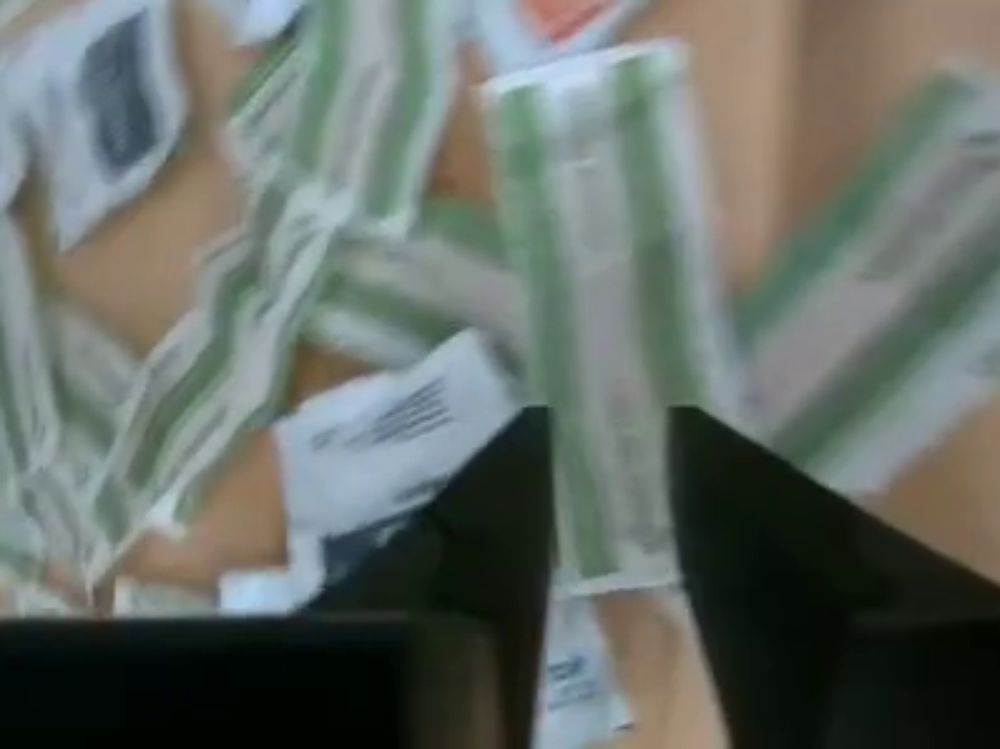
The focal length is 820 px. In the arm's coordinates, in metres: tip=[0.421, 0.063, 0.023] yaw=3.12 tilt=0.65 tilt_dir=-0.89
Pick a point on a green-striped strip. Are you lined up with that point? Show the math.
Green-striped strip: at (599, 275)
Going straight down, the gripper lands at: (673, 429)
Offset right in the picture ≈ -0.012 m
Offset up in the picture ≈ 0.026 m
Picture right, in the arm's axes = (cos(yaw), sin(yaw)) = (cos(3.12), sin(3.12)) = (-1.000, 0.022)
Picture up, in the arm's axes = (-sin(yaw), cos(yaw)) = (-0.022, -1.000)
Move = offset right · picture right + offset up · picture up = -0.012 · (-1.000, 0.022) + 0.026 · (-0.022, -1.000) = (0.011, -0.026) m
Target = tip + move = (0.421, 0.063) + (0.011, -0.026) = (0.432, 0.037) m
Length of the move = √(0.011² + (-0.026)²) = 0.028 m
Lined up (within 0.02 m)? 0.028 ≥ 0.02, so no
